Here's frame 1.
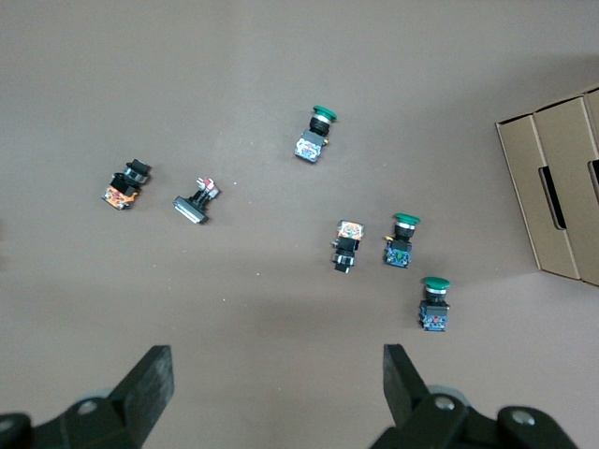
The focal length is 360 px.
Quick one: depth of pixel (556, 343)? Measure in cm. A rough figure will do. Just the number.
58

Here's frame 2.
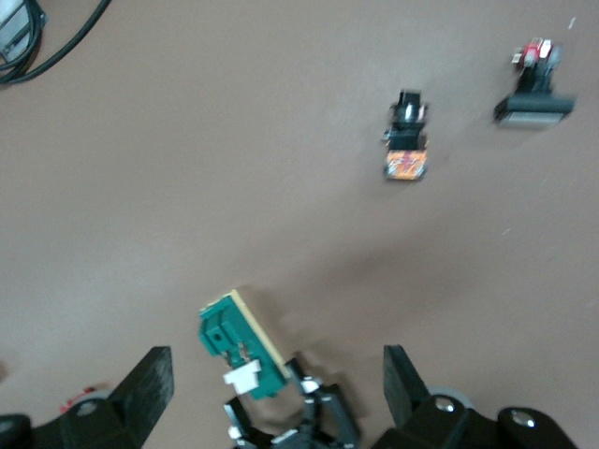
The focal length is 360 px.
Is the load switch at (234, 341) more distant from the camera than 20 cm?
yes

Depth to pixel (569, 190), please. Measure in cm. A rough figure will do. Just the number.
32

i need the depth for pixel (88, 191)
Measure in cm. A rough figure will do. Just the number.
43

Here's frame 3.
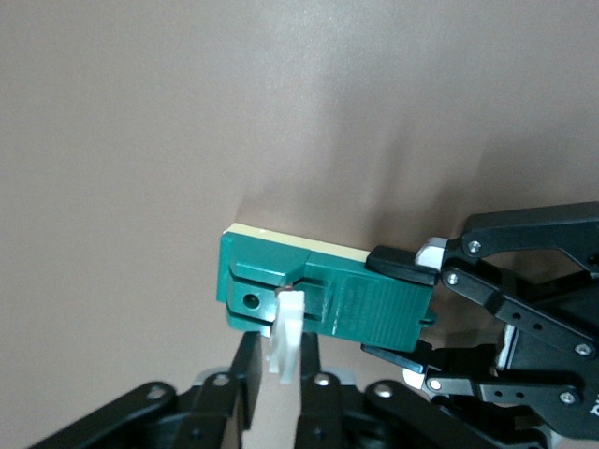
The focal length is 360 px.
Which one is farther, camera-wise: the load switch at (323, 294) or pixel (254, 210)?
pixel (254, 210)

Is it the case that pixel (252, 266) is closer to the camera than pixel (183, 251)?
yes

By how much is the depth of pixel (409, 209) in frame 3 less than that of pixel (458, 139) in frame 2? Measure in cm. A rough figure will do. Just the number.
13

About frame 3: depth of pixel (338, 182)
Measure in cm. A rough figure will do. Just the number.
21

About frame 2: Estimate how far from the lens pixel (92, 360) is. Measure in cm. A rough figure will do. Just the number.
48

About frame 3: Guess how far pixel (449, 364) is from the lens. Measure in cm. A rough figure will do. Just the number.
20

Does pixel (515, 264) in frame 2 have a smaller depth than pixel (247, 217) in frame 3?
no

